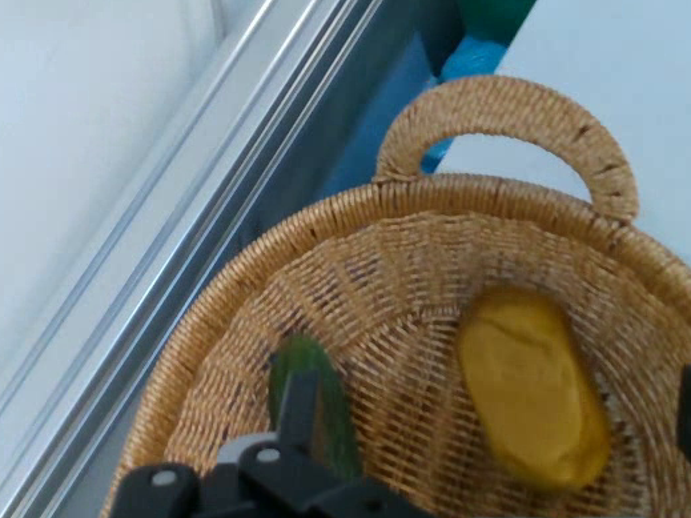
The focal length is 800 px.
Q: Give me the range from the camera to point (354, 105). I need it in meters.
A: I'd say 0.606 m.
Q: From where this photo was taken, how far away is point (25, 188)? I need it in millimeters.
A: About 471 mm.
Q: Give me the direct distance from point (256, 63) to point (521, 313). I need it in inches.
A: It's about 11.3 in.
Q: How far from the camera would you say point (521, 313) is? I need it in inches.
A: I'd say 13.3 in.
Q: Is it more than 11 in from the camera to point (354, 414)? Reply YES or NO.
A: YES
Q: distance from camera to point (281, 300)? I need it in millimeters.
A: 390 mm.
